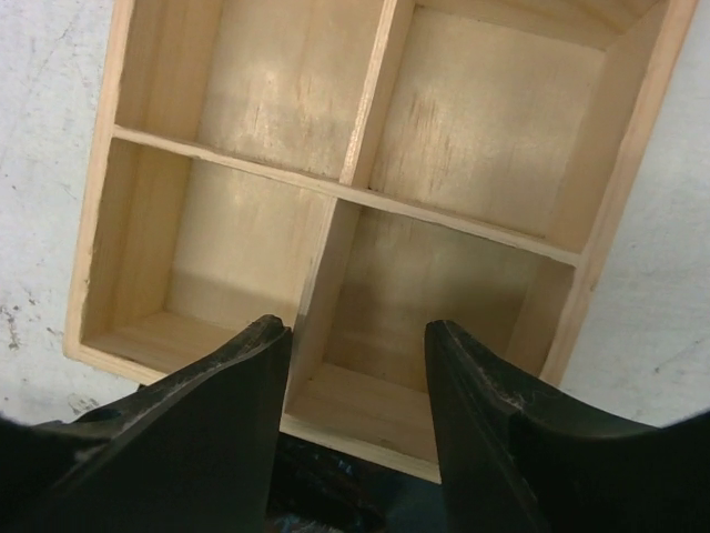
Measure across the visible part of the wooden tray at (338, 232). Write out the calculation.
Actual size ≈ 15.9 cm
Edge pixels: (90, 166), (608, 246)
Size in the image = √((608 − 90)² + (246 − 166)²) = 524 px
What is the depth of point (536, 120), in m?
0.18
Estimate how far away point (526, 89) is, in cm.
17.9
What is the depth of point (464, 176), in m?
0.19
